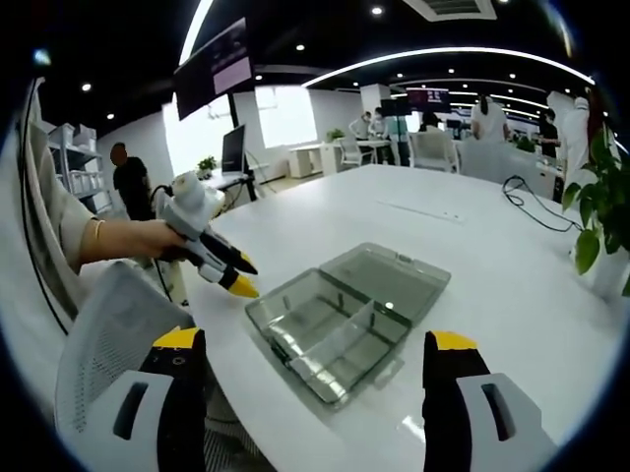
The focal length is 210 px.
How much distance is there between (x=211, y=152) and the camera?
153.92 inches

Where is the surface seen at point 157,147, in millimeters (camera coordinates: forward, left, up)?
(3226, 3432, 2036)

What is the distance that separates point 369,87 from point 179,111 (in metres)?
5.511

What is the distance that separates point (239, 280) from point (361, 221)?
13.26 inches

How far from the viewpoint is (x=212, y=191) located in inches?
9.80

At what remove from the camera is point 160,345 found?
7.5 cm

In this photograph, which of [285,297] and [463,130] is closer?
[285,297]

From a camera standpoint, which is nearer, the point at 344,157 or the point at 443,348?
the point at 443,348

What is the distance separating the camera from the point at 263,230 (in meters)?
0.555

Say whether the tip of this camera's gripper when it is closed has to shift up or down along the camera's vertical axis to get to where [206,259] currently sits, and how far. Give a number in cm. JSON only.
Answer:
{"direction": "up", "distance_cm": 3.7}

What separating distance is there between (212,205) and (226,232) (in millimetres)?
376

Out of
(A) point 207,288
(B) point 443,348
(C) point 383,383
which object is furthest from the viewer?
(A) point 207,288

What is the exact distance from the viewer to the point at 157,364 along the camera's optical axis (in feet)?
0.200

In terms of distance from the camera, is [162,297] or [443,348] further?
[162,297]

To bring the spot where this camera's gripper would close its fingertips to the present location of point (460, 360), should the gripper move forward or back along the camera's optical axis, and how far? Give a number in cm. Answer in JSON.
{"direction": "back", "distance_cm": 5.9}

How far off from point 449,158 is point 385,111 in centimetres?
214.2

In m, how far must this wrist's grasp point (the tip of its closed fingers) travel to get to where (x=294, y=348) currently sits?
0.124

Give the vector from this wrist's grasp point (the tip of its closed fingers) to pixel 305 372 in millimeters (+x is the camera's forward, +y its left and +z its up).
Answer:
(57, 14, -73)

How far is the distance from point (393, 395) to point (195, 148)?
4.975 metres

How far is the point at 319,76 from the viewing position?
4254 mm

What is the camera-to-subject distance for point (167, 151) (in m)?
3.396

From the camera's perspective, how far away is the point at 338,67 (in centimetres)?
377.5

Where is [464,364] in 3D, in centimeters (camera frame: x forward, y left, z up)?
(6.3, -6.7, -5.6)

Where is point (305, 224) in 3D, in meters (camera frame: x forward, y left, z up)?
(0.542, 0.026, 0.041)

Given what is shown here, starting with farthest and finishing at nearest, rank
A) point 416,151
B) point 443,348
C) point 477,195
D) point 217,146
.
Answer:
point 217,146
point 416,151
point 477,195
point 443,348

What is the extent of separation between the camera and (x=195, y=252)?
242 millimetres

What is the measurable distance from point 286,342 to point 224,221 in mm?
563
